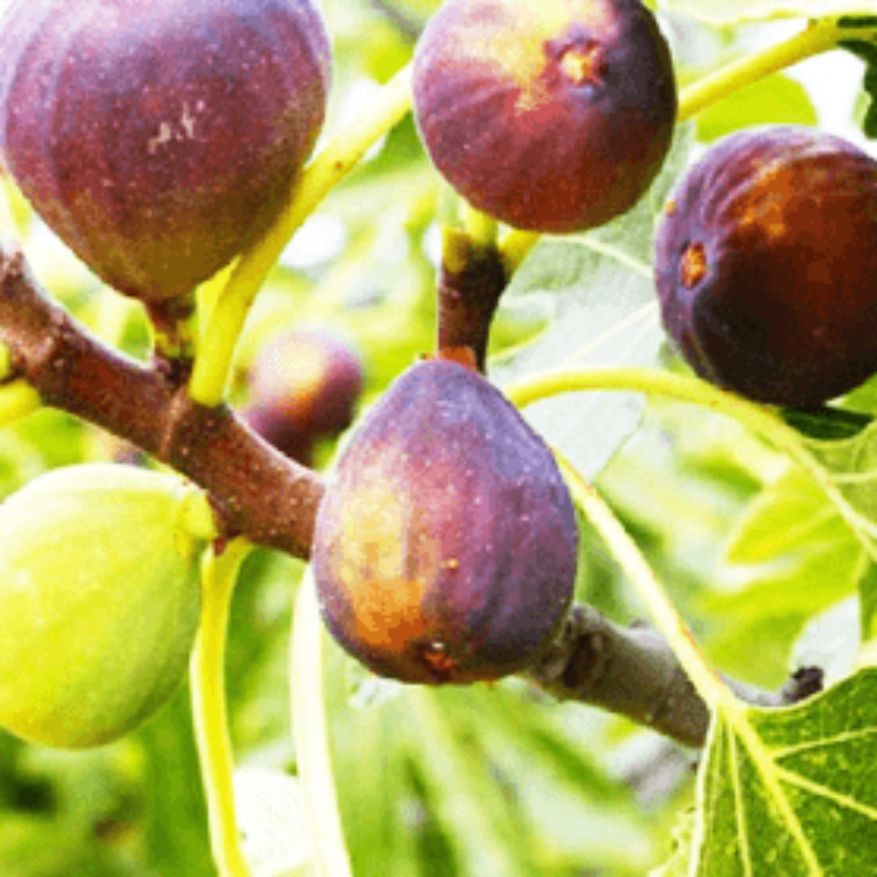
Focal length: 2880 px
- Estimate depth: the small green fruit @ (x=80, y=604).
1: 21.1 cm
2: 10.6 cm
3: 41.7 cm
4: 82.4 cm
- 3
- how far between the small green fruit @ (x=80, y=604) and the fig @ (x=159, y=96)
1: 14.7 cm
2: 26.3 cm
3: 46.9 cm
4: 8.3 cm
- 4
- If I drew a straight line from the fig stem @ (x=282, y=231) to the fig tree branch @ (x=276, y=481), how long would it be?
1: 4.0 cm
2: 1.3 cm
3: 2.8 cm
4: 1.9 cm
- 1
